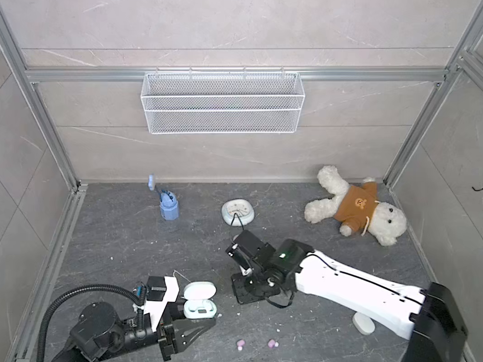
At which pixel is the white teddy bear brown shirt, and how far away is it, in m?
(359, 206), 1.057 m
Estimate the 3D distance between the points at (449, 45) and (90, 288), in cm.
107.1
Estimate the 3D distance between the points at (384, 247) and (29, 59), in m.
1.182
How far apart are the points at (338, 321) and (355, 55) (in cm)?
72.9
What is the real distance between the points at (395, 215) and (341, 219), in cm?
15.7
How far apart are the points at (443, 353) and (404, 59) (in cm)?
81.3
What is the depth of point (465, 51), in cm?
87.3
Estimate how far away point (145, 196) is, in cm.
119.0
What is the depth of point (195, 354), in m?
0.843
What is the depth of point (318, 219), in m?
1.072
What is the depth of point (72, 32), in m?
0.866
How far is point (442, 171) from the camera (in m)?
1.005
